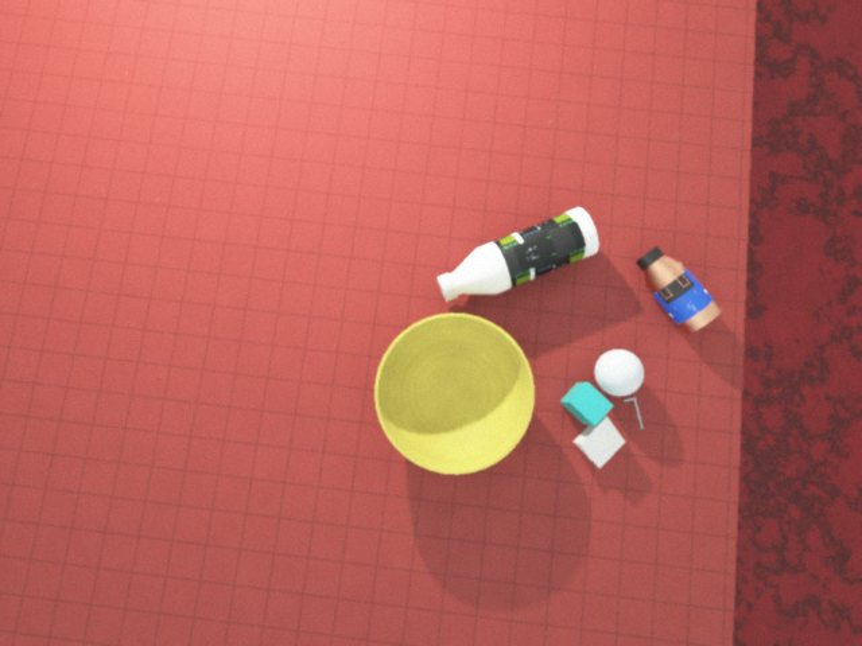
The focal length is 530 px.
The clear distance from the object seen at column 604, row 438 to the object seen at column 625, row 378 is 2.6 centimetres.
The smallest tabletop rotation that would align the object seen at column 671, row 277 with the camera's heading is 36°.
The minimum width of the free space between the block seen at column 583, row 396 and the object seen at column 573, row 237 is 13.1 centimetres.
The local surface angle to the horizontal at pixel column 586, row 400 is 0°.
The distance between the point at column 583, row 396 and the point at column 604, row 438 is 6.2 centimetres.
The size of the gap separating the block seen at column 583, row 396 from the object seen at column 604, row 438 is 0.6 centimetres.
